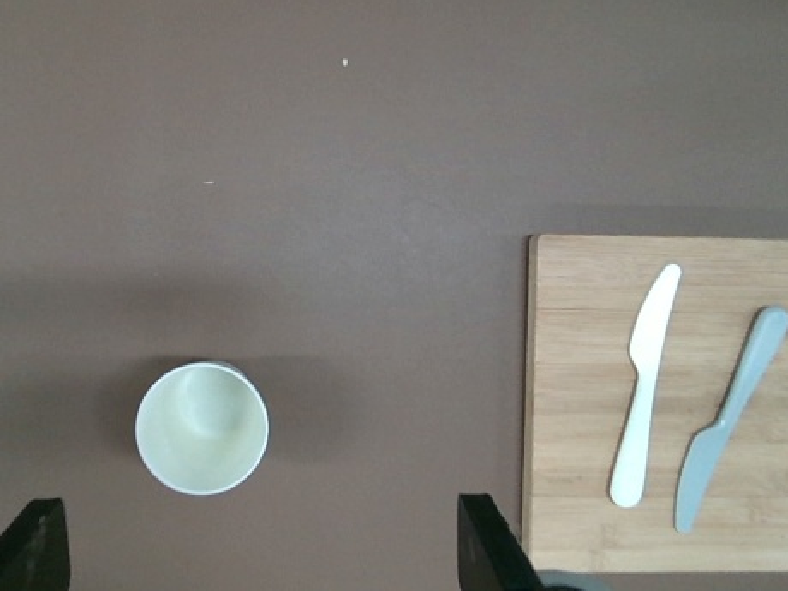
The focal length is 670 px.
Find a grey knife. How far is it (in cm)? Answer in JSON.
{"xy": [730, 415], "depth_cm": 46.3}
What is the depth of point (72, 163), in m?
0.45
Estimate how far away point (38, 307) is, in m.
0.45
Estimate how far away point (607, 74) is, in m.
0.47
